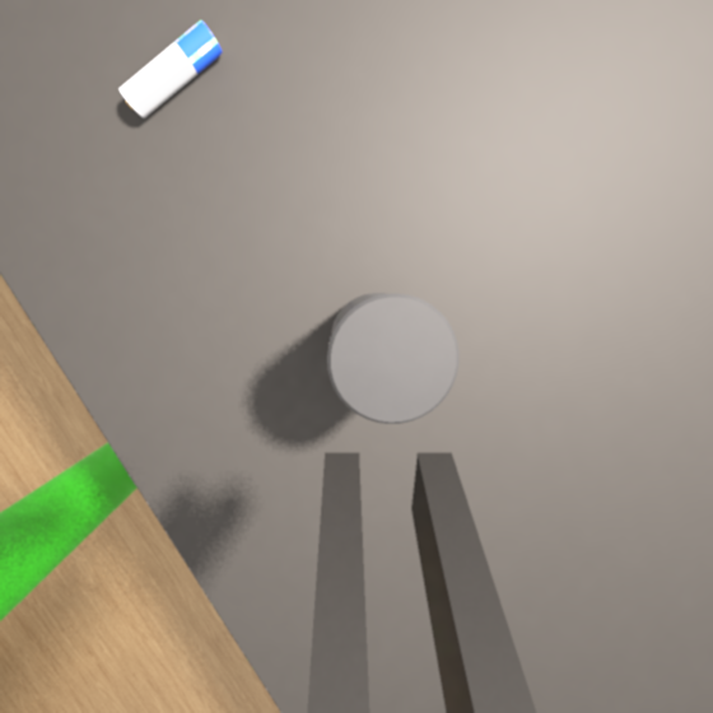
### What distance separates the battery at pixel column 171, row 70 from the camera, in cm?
The battery at pixel column 171, row 70 sits about 19.0 centimeters away.

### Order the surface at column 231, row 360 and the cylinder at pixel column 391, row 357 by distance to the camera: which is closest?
The cylinder at pixel column 391, row 357 is closest.

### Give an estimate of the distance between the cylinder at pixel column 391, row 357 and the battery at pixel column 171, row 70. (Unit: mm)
approx 170 millimeters

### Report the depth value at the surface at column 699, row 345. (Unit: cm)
Around 23.6 centimeters.

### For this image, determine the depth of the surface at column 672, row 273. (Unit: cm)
I'd estimate 22.9 centimeters.

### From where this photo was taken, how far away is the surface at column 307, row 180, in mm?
Looks like 213 millimeters.

